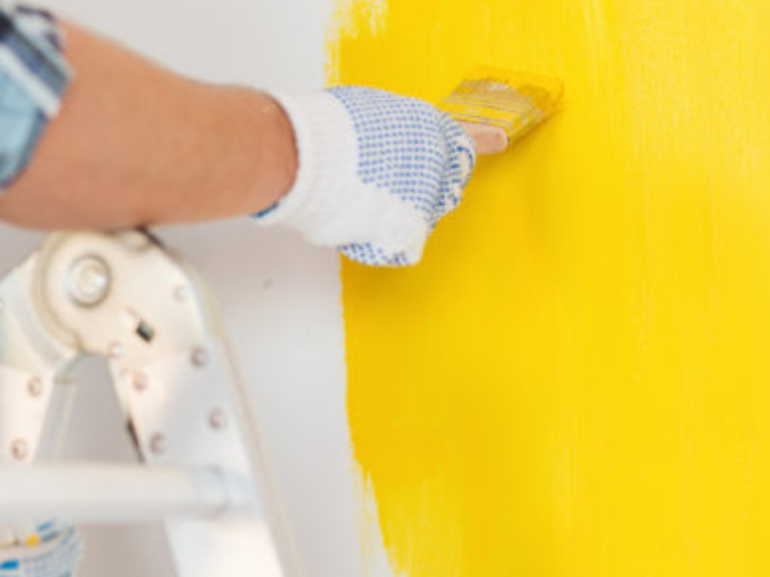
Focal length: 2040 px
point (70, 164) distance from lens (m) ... 1.05
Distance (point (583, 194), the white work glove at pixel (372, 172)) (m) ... 0.24
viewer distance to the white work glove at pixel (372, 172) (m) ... 1.27
